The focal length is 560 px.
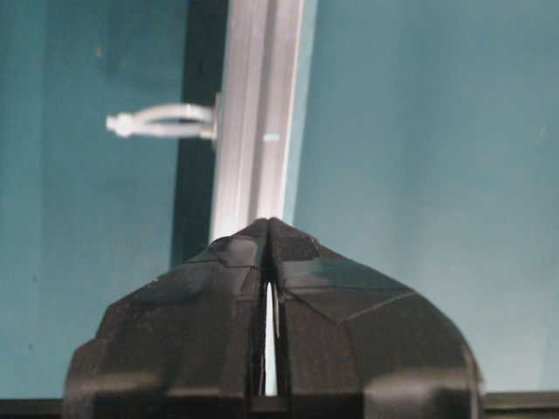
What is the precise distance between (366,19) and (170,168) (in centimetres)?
12.5

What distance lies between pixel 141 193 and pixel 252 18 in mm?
116

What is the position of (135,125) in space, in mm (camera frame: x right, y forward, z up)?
(-61, 253, 37)

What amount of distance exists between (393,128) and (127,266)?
160 mm

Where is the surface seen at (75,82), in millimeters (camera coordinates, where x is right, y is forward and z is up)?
(-99, 282, 63)

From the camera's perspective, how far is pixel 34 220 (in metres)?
0.298

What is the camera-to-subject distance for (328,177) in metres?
0.288

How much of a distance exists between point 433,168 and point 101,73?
0.177 m

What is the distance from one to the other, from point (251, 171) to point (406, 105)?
0.095 metres

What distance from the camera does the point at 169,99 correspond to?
287mm

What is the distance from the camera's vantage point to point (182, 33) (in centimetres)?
28.0

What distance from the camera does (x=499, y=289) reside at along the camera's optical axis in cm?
29.7

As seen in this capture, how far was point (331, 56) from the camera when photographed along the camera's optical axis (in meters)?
0.279

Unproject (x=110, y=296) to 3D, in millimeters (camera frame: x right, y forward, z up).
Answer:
(-88, 306, -50)

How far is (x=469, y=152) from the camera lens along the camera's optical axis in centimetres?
28.7

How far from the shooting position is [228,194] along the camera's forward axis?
0.792ft

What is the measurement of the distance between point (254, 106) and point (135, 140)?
0.086m

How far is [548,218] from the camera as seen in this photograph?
0.291m
